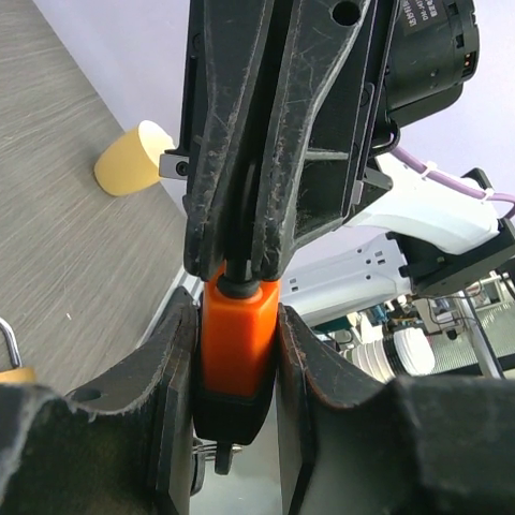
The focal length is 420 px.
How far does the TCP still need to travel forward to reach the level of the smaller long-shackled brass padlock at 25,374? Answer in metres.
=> 0.085 m
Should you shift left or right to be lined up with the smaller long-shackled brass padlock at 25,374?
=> left
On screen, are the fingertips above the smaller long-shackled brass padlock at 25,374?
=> yes
